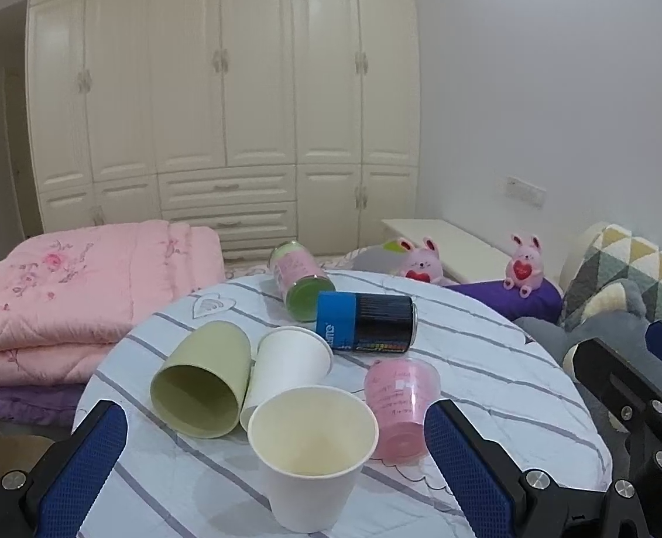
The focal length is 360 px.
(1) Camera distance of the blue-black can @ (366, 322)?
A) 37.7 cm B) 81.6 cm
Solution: A)
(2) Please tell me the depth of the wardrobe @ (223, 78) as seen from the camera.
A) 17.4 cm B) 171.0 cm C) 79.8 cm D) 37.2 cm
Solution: B)
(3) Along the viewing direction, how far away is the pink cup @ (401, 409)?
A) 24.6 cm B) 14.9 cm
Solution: A)
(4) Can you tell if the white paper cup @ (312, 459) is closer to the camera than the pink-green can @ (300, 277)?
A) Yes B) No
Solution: A)
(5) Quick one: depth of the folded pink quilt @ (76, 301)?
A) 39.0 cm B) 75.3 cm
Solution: B)
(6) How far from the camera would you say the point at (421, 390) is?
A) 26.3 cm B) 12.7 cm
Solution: A)
